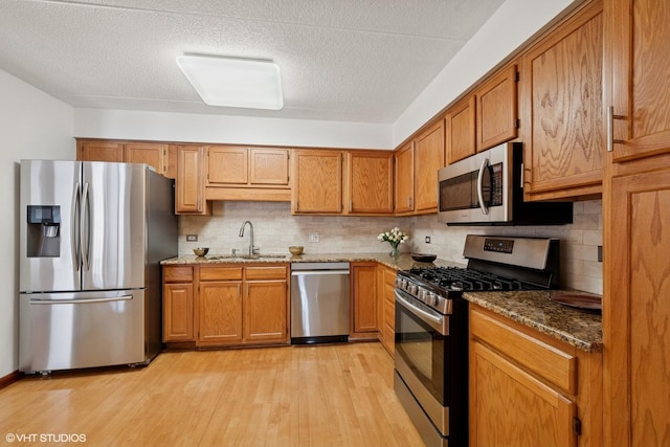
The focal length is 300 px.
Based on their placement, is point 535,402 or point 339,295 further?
point 339,295

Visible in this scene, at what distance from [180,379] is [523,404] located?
2.52 metres

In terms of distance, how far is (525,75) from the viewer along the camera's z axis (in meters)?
1.52

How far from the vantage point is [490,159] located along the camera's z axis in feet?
5.54

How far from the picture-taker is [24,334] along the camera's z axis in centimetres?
251

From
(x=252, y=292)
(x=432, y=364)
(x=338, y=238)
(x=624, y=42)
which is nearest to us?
(x=624, y=42)

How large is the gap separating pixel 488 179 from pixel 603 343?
1.02 metres

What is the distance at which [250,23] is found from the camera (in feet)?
5.96

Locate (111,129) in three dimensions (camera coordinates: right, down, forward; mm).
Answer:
(-2402, -1012, 3184)

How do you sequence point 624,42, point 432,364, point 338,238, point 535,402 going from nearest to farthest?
point 624,42 → point 535,402 → point 432,364 → point 338,238

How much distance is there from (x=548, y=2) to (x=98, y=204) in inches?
133

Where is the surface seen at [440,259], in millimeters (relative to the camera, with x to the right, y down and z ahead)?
(1092, 369, 3074)

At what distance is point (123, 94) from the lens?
2.83 metres

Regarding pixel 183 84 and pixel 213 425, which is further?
pixel 183 84

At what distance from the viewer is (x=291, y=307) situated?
3176 mm

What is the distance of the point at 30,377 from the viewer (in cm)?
253

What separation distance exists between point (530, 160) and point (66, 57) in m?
3.20

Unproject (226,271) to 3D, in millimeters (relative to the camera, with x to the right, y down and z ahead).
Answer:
(-1133, 503, 3098)

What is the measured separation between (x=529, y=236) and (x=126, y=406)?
117 inches

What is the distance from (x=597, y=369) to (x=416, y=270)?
1.29 m

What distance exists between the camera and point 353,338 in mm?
3260

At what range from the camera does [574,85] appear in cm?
123

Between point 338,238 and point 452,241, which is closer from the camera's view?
point 452,241
